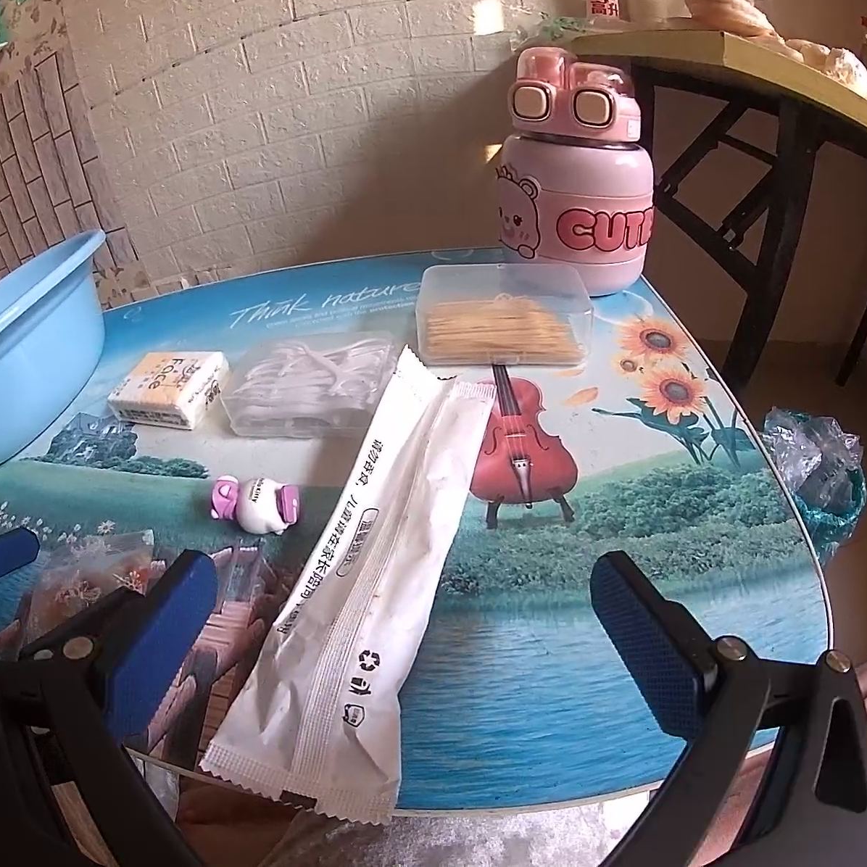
Prompt: Hey, how wide's the small pink-and-white toy at (263, 505)?
[1] 0.2 centimeters
[2] 2.1 centimeters
[3] 0.5 centimeters
[4] 1.0 centimeters
Response: [2]

Prompt: Estimate the true distance between the small pink-and-white toy at (263, 505) and the pink bear bottle at (573, 171).
[1] 93.7 centimeters
[2] 23.3 centimeters
[3] 46.7 centimeters
Response: [2]

